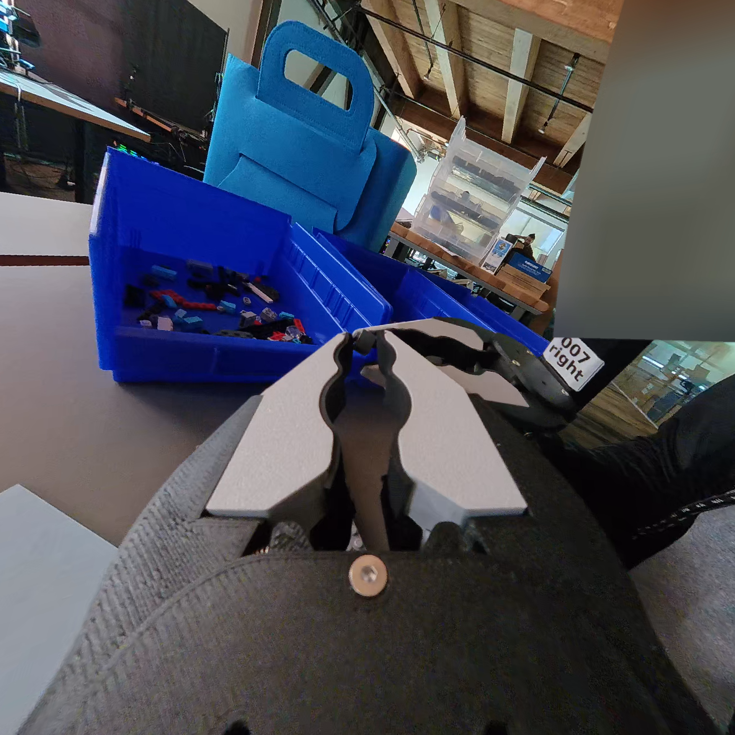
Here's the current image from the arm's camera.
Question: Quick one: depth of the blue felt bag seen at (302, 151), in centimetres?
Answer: 49 centimetres

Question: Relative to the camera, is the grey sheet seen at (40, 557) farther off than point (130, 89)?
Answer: No

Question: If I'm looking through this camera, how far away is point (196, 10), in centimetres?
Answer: 312 centimetres

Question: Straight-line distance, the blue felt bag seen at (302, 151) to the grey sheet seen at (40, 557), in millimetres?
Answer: 552 millimetres

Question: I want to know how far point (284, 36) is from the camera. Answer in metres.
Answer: 0.43 metres

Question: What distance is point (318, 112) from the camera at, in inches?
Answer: 18 inches

